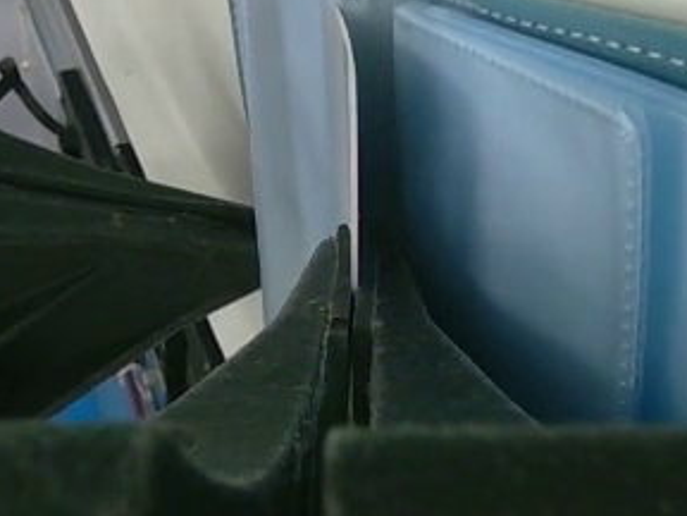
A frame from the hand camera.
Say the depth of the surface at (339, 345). 10.6 centimeters.
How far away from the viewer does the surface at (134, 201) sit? 21.3 centimeters.
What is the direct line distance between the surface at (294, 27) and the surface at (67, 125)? 38.6 centimeters.
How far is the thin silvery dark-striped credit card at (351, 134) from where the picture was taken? 13.7 centimeters.
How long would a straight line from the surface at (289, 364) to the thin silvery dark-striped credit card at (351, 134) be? 4.8 centimeters.
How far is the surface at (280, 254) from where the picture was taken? 19.4 centimeters.
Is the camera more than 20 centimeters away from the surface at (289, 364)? No.
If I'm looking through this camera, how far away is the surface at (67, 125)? 51.9 centimeters.
